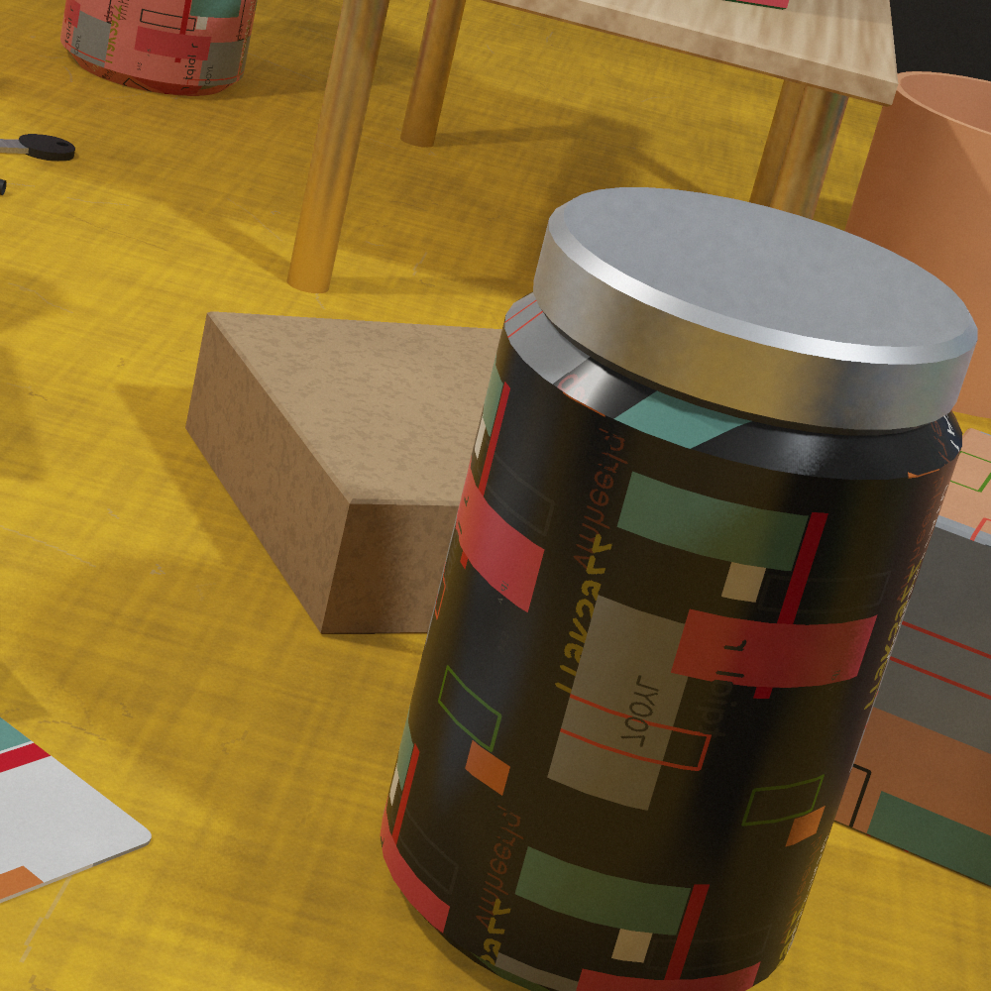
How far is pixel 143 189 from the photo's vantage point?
731 mm

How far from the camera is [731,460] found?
13.31 inches

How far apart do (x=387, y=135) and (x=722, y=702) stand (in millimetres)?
535

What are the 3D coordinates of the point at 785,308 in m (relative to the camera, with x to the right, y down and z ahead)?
(0.045, -0.029, 0.345)

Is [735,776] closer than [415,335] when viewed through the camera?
Yes

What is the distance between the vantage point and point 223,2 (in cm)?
82.7

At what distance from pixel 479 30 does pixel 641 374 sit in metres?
0.745

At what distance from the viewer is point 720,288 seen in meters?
0.347

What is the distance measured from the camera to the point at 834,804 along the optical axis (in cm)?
38.7

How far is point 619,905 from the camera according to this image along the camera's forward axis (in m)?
0.371

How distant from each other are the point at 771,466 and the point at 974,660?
0.119 meters

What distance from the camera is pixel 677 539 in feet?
1.130

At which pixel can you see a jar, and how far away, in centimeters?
(672,591), 34.8 centimeters

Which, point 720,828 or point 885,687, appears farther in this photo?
point 885,687

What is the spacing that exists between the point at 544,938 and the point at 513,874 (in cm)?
1.2

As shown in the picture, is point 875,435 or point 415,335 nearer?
point 875,435

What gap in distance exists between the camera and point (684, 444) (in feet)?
1.112

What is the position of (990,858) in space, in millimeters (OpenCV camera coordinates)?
(99, 73, 451)
